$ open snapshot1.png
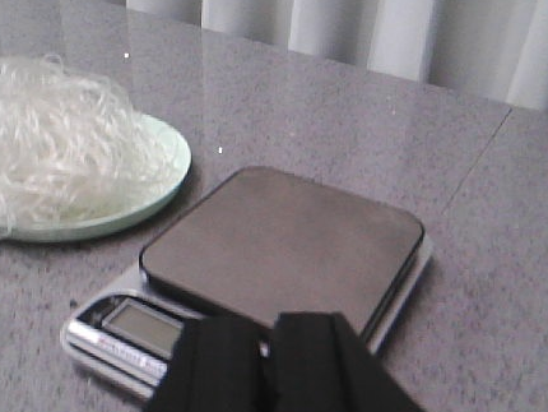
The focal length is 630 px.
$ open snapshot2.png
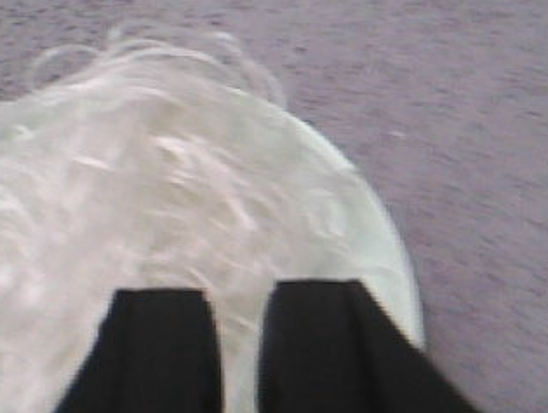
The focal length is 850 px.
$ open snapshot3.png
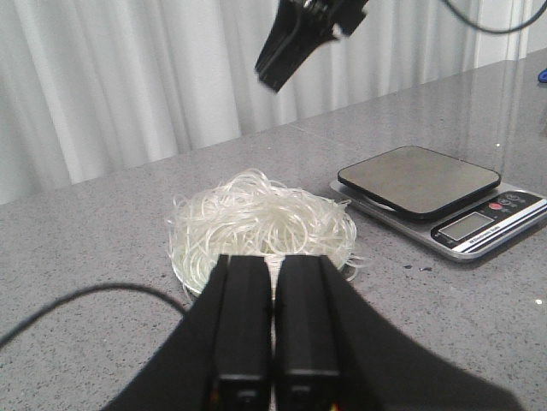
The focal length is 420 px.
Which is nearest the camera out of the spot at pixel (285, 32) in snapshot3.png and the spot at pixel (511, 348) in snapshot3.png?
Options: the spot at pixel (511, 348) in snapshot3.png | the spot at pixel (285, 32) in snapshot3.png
the spot at pixel (511, 348) in snapshot3.png
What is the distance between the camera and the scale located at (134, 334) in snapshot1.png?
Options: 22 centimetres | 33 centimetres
33 centimetres
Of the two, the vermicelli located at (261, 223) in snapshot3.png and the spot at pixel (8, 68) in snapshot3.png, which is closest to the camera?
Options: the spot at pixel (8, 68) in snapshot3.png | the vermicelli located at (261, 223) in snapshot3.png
the vermicelli located at (261, 223) in snapshot3.png
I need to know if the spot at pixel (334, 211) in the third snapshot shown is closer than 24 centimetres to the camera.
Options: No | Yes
No
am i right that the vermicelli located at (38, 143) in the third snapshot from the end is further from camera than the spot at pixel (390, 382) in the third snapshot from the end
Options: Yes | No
Yes
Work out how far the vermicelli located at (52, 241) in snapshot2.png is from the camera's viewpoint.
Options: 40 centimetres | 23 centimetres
23 centimetres
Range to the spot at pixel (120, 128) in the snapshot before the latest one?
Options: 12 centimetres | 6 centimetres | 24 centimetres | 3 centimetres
24 centimetres
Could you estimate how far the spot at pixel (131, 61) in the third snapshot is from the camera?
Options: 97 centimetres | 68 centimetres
68 centimetres
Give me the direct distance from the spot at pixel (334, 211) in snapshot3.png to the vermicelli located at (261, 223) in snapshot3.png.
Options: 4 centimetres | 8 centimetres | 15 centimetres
8 centimetres
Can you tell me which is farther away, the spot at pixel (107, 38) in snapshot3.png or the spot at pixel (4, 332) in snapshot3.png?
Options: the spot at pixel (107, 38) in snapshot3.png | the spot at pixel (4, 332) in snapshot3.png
the spot at pixel (107, 38) in snapshot3.png
